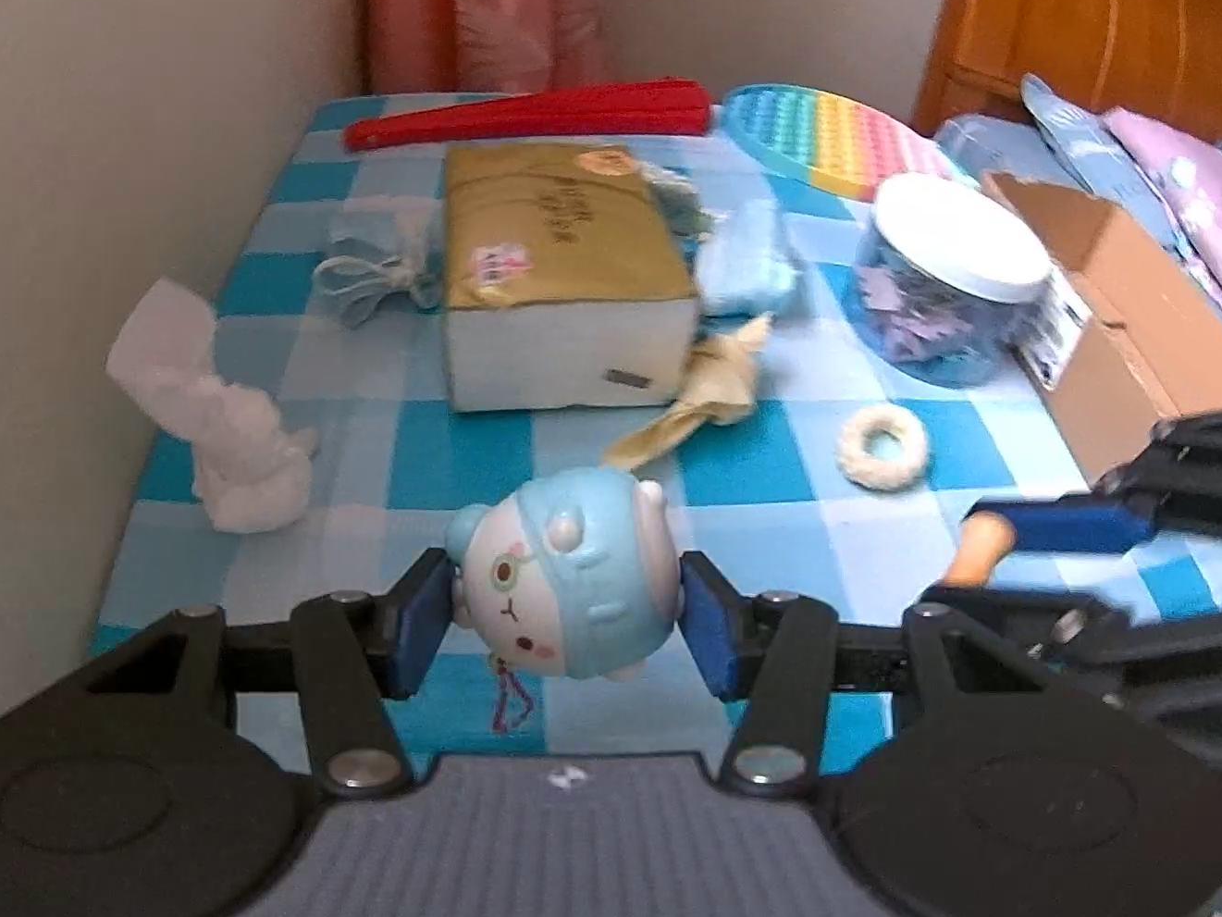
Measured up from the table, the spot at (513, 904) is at 5.9 inches.
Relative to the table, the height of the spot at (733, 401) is 0.8 inches.
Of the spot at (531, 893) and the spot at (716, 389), the spot at (716, 389) is lower.
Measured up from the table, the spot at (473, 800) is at 5.7 inches.
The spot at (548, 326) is 1.8 inches above the table.
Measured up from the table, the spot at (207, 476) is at 1.2 inches.
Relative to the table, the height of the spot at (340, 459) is 0.0 inches.
